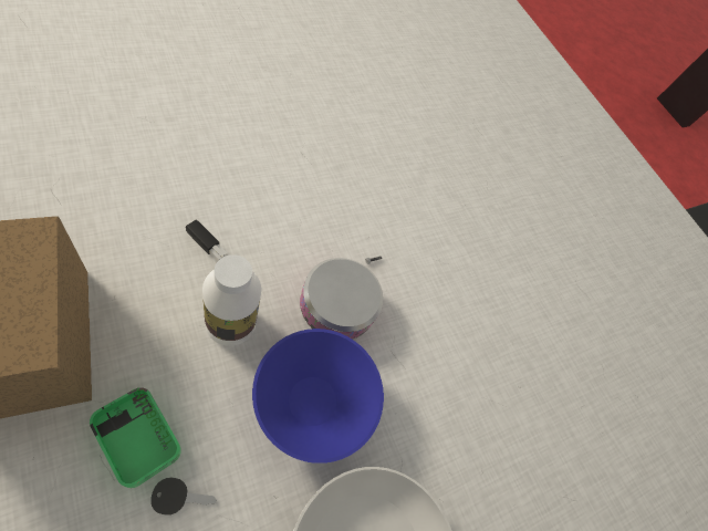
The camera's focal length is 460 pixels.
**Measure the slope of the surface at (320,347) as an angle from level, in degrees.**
49

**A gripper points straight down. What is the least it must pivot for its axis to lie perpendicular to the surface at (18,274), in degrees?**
0

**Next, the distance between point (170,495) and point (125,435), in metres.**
0.064

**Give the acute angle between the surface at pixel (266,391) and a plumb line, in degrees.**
40

